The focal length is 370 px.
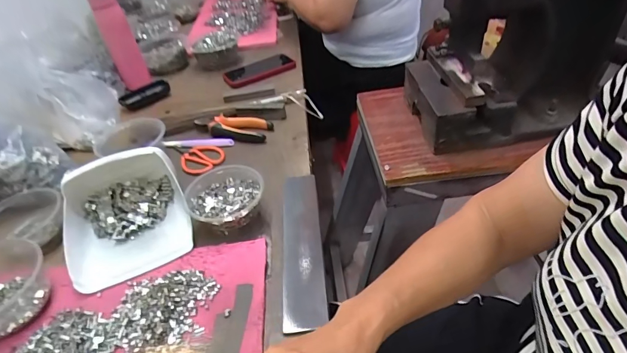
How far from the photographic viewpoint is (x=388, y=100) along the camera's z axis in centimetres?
81.1

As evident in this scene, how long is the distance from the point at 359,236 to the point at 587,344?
2.995ft

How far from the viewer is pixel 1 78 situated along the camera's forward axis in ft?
1.988

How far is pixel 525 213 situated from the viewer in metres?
0.360

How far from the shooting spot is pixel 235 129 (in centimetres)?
69.1

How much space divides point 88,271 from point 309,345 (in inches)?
12.54

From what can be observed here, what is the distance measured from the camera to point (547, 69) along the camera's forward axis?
58.6 cm

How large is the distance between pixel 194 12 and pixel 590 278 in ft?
4.795

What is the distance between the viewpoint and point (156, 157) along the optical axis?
0.546 metres

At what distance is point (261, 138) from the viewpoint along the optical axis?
2.209 ft

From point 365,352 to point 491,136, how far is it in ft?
1.516

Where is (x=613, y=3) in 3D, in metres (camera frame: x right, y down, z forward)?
(0.425, -0.244, 0.530)

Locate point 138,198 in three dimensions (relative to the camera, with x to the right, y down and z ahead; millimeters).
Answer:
(-252, 31, 540)

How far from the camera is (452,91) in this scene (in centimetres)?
64.2

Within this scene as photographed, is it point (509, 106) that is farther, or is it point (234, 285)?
point (509, 106)

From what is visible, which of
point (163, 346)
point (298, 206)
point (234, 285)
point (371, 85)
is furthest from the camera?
point (371, 85)

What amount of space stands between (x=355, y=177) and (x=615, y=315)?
734 millimetres

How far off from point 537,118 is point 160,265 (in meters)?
0.637

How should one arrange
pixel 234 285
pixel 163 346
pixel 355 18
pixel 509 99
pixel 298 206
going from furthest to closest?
pixel 355 18 → pixel 509 99 → pixel 298 206 → pixel 234 285 → pixel 163 346

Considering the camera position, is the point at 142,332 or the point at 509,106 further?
the point at 509,106

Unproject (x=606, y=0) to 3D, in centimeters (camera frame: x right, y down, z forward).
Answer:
(41.2, -24.7, 52.6)

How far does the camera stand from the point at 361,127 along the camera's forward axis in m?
0.833

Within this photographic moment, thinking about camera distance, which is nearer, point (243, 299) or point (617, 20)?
point (243, 299)
